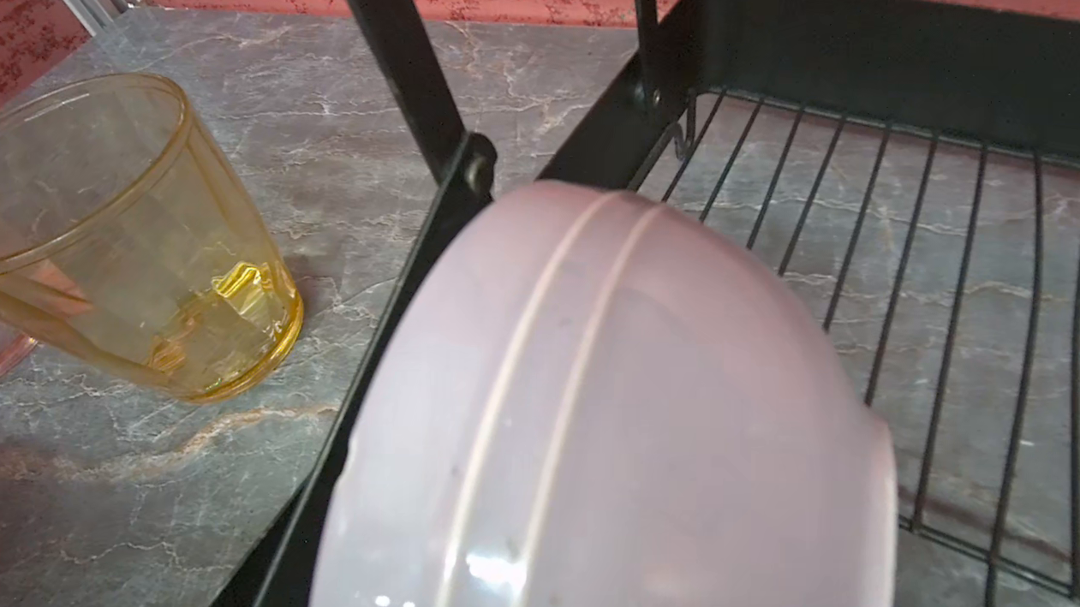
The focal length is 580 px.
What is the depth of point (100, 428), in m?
0.23
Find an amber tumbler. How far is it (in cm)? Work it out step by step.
Pixel: (86, 222)
Opposite edges: (57, 346), (187, 98)
Apparent span = sqrt((187 - 57)**2 + (346 - 98)**2) = 280 px
Actual span ~ 8.1 cm
Distance = focal length * actual span / apparent span = 580 * 8.1 / 280 = 16.8 cm
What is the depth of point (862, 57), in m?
0.22
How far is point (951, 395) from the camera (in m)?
0.19
